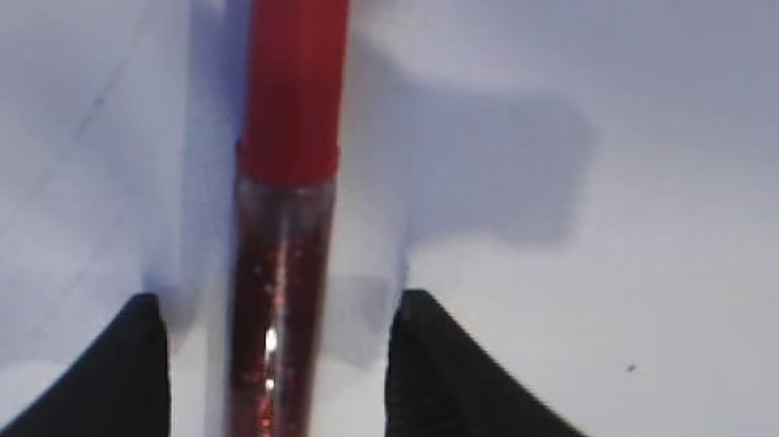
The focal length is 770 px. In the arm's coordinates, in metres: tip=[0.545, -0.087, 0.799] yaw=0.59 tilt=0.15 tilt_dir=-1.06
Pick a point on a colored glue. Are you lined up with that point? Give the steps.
Colored glue: pixel (287, 200)
Going straight down, the gripper lands at: (274, 313)
Gap right in the picture ≈ 0.001 m
Gap up in the picture ≈ 0.026 m
Picture right, in the arm's axes = (cos(yaw), sin(yaw)) = (cos(0.59), sin(0.59)) = (0.831, 0.556)
Picture up, in the arm's axes = (-sin(yaw), cos(yaw)) = (-0.556, 0.831)
Move = gap right × picture right + gap up × picture up = 0.001 × (0.831, 0.556) + 0.026 × (-0.556, 0.831) = (-0.014, 0.022) m
Target = tip + move = (0.545, -0.087) + (-0.014, 0.022) = (0.531, -0.065) m
Length of the move = √((-0.014)² + 0.022²) = 0.026 m
Lined up (within 0.02 m)? 0.026 ≥ 0.02, so no
